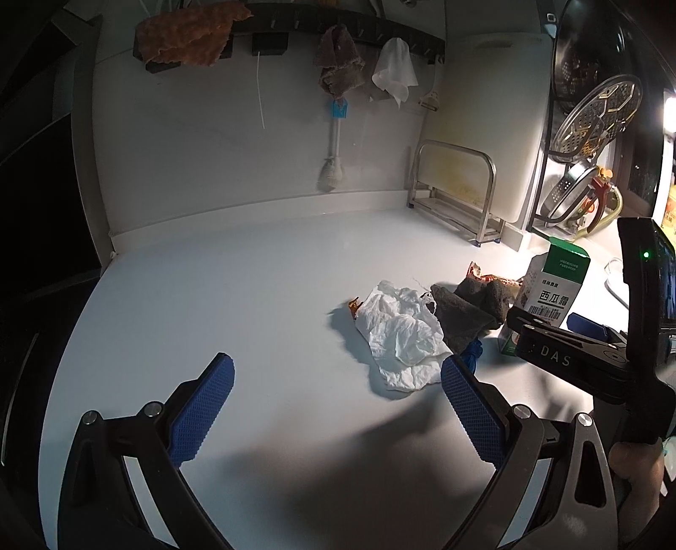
open gripper how much for the crumpled white tissue? -> It's about 6.4 centimeters across.
distance camera the small blue scrap -> About 19.9 centimeters.
Along the viewing direction, how far away is the crumpled white tissue? -> 21.2 centimeters from the camera.
From where the camera stands, is the dark rag or the brush closer? -> The dark rag is closest.
